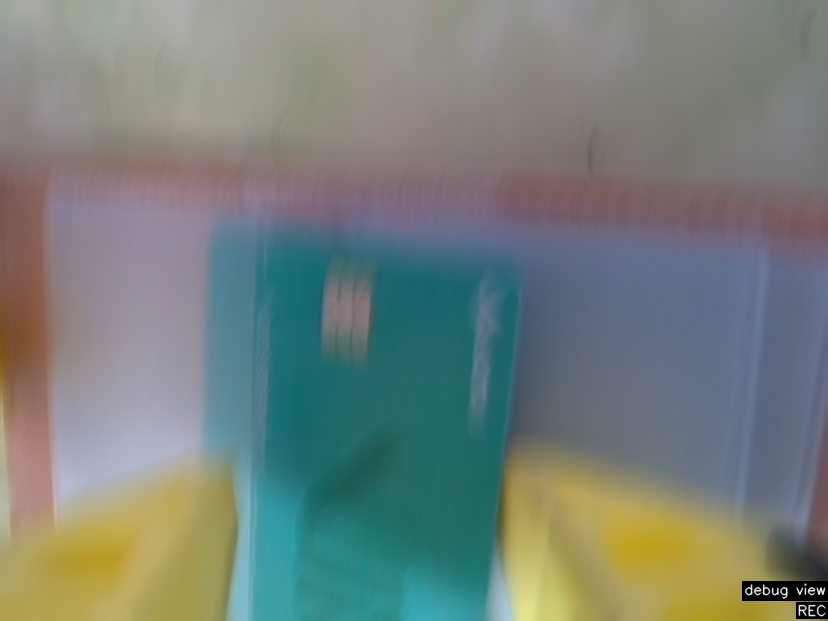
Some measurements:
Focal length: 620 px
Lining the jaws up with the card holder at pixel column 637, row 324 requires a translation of 3.9 cm right and 2.4 cm up.
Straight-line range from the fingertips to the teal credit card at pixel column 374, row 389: 1.5 cm.
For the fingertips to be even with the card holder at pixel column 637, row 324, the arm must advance 0.7 cm.
